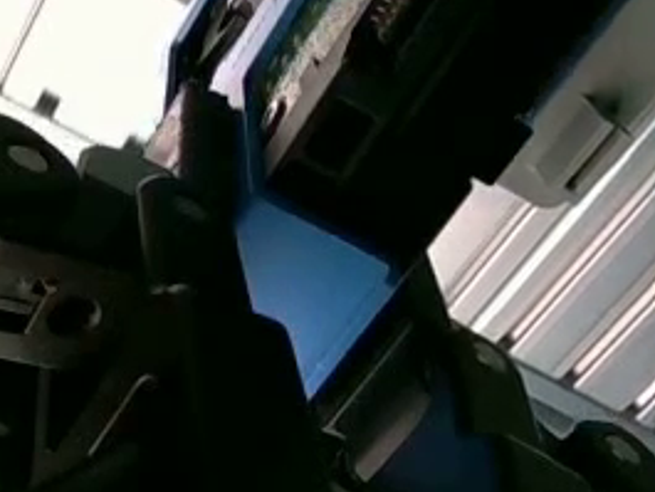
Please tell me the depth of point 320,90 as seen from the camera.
In camera coordinates, point 320,90 has a depth of 4.9 in.

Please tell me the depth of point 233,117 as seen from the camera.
In camera coordinates, point 233,117 has a depth of 5.9 in.

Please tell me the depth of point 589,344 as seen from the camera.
In camera coordinates, point 589,344 has a depth of 18.7 in.

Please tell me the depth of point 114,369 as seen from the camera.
In camera coordinates, point 114,369 has a depth of 3.9 in.

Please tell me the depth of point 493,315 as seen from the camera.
In camera coordinates, point 493,315 has a depth of 18.2 in.

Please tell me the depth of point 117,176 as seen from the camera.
In camera coordinates, point 117,176 has a depth of 4.7 in.

